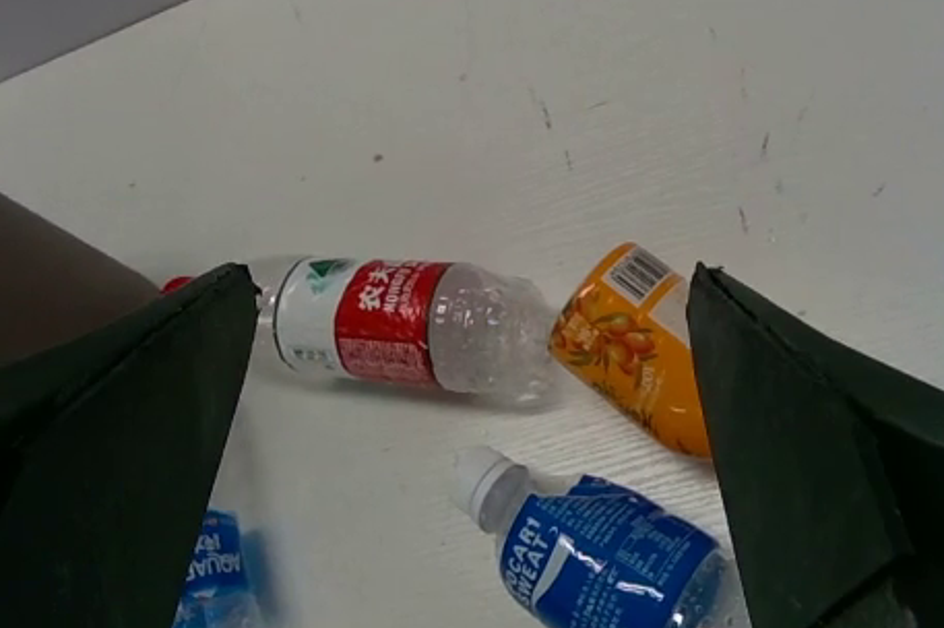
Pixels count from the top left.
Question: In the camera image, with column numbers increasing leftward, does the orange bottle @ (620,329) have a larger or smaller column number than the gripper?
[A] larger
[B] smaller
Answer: B

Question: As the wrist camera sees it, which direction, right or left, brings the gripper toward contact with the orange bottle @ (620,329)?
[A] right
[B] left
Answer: A

